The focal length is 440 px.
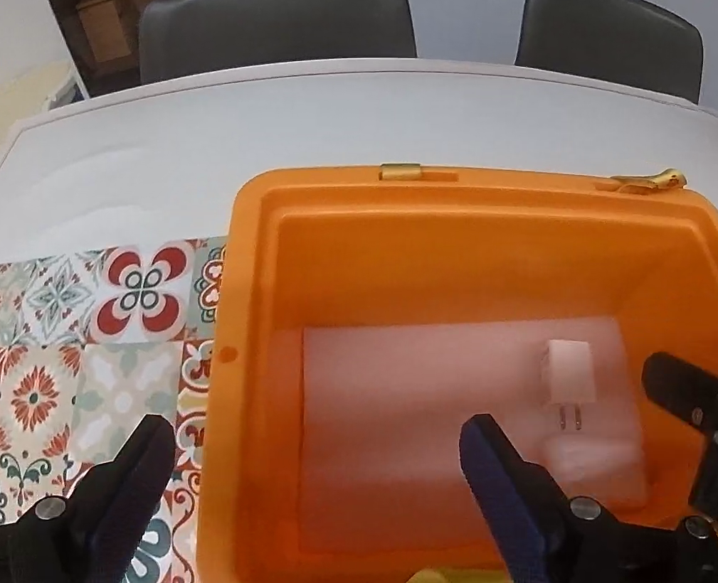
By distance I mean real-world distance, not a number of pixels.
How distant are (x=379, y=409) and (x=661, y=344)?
21.1 cm

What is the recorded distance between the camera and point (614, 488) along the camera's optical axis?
23.3cm

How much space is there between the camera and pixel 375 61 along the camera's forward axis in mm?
523

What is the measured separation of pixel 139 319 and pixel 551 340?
31.6 cm

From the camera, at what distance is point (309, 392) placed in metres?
0.28

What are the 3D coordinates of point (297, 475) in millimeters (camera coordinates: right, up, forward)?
(-36, -111, 247)

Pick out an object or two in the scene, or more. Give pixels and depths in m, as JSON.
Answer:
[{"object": "orange bin", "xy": [244, 277], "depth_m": 0.175}, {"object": "white plug adapter", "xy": [567, 380], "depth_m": 0.268}]

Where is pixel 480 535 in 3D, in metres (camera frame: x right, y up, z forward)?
(0.081, -0.153, 0.240)

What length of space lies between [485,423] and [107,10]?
1.28m

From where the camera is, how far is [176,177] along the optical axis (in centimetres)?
40.9

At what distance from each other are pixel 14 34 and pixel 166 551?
5.448ft

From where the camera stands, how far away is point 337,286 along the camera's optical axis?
0.857 ft

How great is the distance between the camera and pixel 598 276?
0.873 feet

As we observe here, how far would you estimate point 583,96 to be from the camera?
1.700 ft

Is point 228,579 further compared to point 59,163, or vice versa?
point 59,163

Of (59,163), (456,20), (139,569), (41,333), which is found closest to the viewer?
(139,569)

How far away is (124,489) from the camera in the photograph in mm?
76

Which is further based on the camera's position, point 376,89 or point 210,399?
point 376,89
